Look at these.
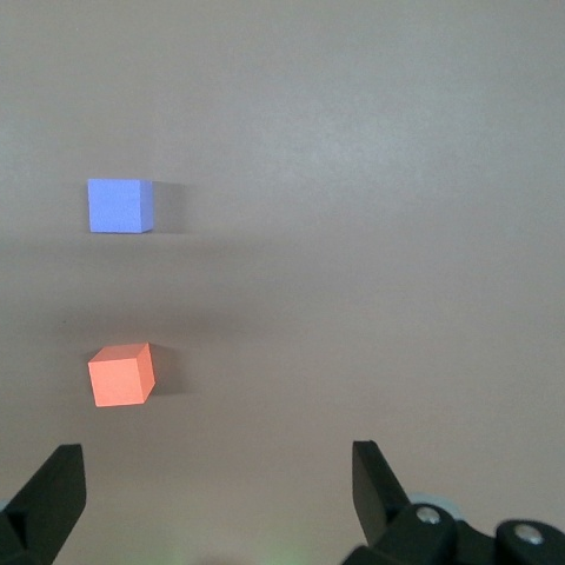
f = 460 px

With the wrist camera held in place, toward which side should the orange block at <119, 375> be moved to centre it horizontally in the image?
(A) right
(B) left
A
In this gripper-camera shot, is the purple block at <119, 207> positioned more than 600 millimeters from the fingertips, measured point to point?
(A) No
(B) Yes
A
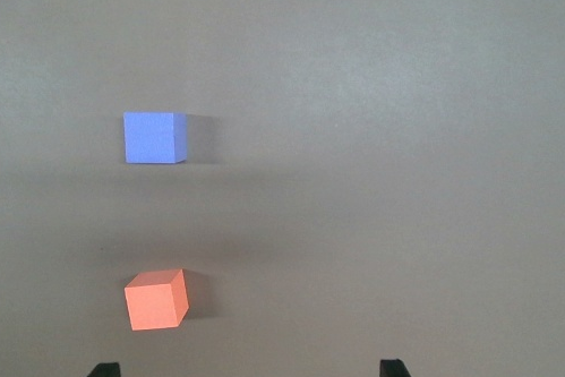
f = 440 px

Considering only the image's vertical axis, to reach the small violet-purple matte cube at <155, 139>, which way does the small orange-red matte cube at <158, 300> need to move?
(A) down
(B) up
B
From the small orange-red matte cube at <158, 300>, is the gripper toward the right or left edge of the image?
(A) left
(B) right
B
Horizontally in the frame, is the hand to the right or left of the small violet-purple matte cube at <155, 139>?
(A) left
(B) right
B
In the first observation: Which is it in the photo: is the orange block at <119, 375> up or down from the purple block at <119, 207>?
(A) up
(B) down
B
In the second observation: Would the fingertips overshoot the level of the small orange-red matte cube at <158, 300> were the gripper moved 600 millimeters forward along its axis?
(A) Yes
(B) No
A
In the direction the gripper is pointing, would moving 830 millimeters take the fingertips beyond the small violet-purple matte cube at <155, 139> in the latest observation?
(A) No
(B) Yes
B
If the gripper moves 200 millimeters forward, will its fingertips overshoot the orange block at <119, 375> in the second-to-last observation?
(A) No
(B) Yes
A
